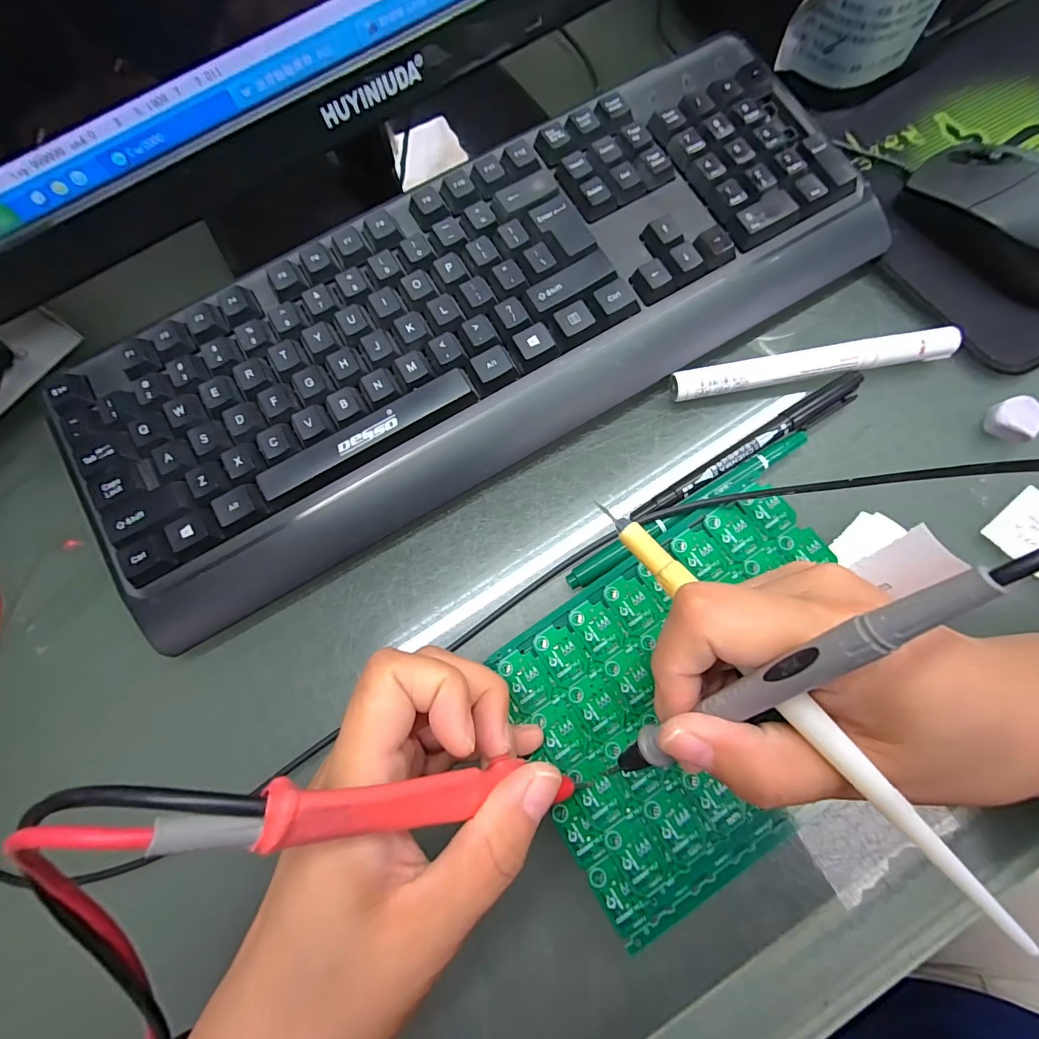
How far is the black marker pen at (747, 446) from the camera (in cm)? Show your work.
Opposite edges: (638, 518), (862, 374)
Physical size across the view ≈ 13.5 cm
Apparent size = sqrt((862 - 638)^2 + (518 - 374)^2) = 266 px
Focal length ≈ 450 px
Depth = focal length * physical size / apparent size = 450 * 13.5 / 266 = 22.8 cm
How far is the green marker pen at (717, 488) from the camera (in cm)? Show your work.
Opposite edges: (569, 583), (807, 439)
Physical size across the view ≈ 13.5 cm
Apparent size = sqrt((807 - 569)^2 + (583 - 439)^2) = 278 px
Depth = focal length * physical size / apparent size = 450 * 13.5 / 278 = 21.9 cm
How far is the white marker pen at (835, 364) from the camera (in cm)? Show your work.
Opposite edges: (672, 386), (962, 340)
Physical size across the view ≈ 15.2 cm
Apparent size = sqrt((962 - 672)^2 + (386 - 340)^2) = 294 px
Depth = focal length * physical size / apparent size = 450 * 15.2 / 294 = 23.3 cm
